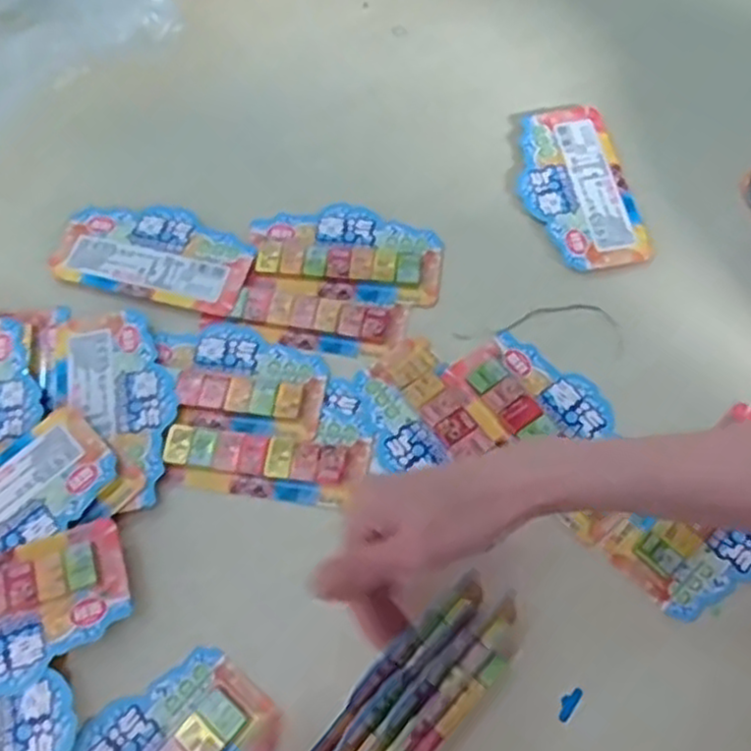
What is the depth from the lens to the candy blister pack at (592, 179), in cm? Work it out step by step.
Opposite edges: (541, 110), (604, 269)
Actual span across the view ≈ 13.0 cm
Apparent span = √((604 − 541)² + (269 − 110)²) = 171 px
Focal length ≈ 740 px
Distance from the camera = focal length × actual span / apparent span = 740 × 13.0 / 171 = 56.3 cm
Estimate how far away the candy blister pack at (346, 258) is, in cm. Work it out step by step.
Opposite edges: (250, 225), (441, 274)
Actual span across the view ≈ 14.7 cm
Apparent span = √((441 − 250)² + (274 − 225)²) = 197 px
Distance from the camera = focal length × actual span / apparent span = 740 × 14.7 / 197 = 55.2 cm
